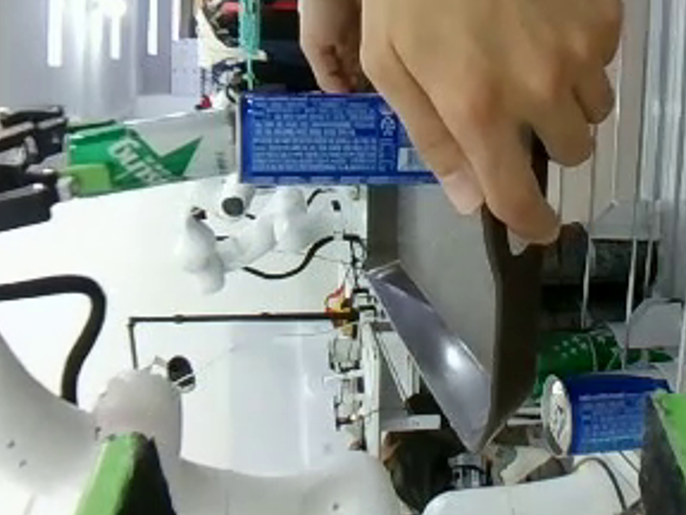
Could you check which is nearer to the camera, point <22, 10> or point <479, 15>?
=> Point <479, 15> is closest.
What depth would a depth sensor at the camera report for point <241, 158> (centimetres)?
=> Roughly 50 cm.
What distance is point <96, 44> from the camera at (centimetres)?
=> 550 cm.
